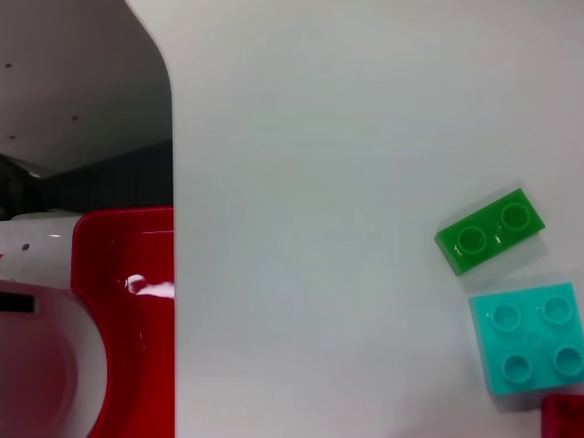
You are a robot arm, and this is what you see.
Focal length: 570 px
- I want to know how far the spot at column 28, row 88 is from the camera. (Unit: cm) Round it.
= 68
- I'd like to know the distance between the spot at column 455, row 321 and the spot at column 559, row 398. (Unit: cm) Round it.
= 4
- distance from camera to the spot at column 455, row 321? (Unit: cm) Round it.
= 19
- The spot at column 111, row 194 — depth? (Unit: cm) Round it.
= 94
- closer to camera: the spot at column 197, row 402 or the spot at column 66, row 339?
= spot at column 197, row 402
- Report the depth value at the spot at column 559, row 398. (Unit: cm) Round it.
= 18
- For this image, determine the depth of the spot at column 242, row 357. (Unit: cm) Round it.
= 20
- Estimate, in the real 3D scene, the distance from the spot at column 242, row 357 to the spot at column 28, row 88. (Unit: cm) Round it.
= 59
